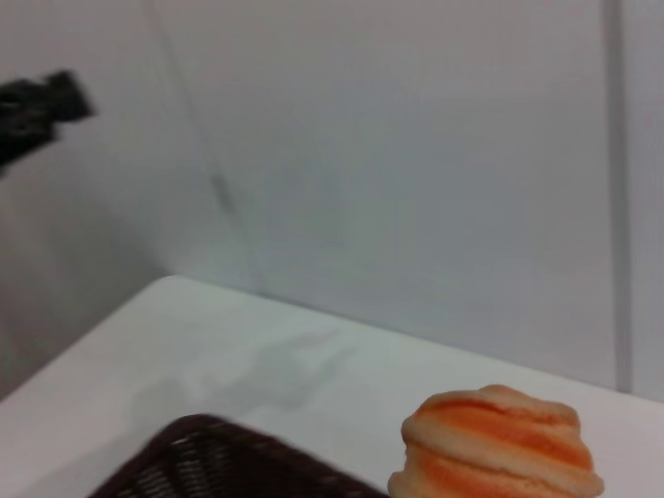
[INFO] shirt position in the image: can't see any shirt
[INFO] the basket @ (224,462) z distance from camera: 47 cm
